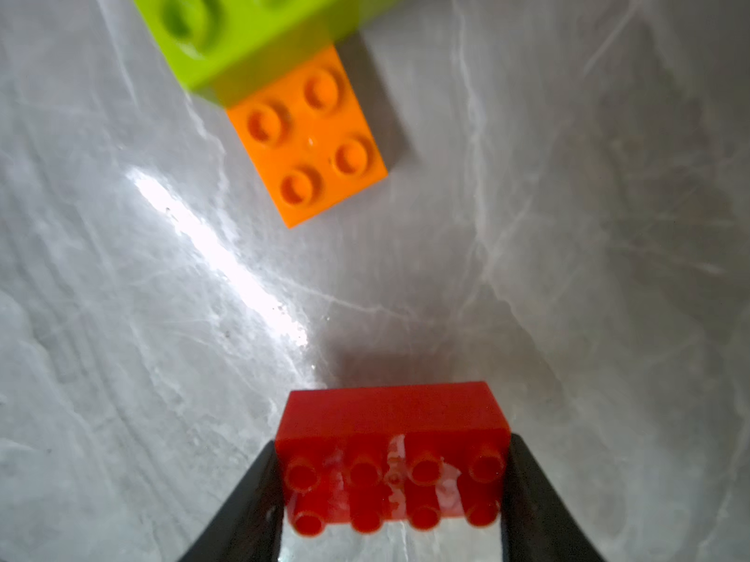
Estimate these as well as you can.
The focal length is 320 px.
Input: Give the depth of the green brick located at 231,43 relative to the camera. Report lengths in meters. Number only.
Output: 0.062
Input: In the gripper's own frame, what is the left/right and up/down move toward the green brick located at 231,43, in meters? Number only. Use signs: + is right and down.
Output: -0.028, -0.099
